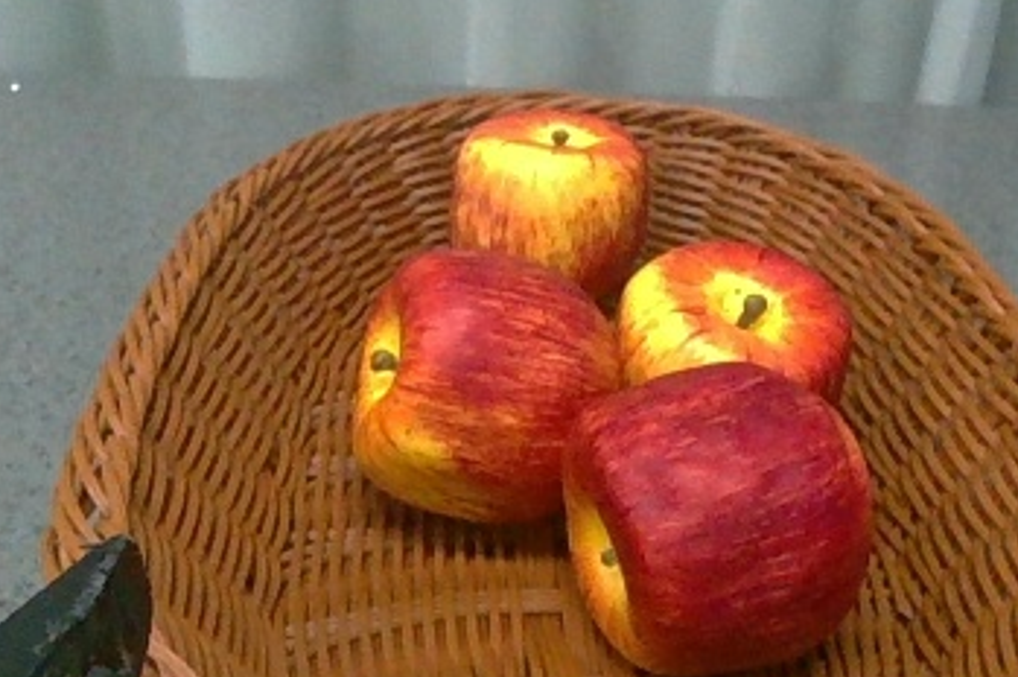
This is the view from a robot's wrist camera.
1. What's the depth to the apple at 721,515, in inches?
From the lens, the apple at 721,515 is about 9.2in away.
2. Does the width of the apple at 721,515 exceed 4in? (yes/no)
No
